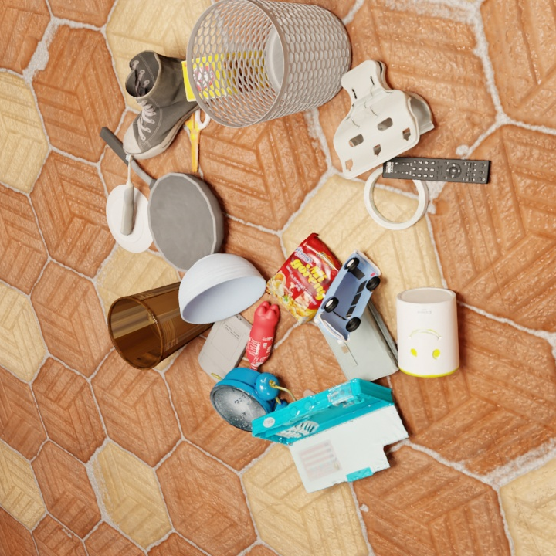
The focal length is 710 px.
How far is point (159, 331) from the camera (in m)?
1.19
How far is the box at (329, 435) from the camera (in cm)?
113.9
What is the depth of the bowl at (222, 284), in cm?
118.5
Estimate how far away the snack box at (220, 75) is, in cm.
106.5
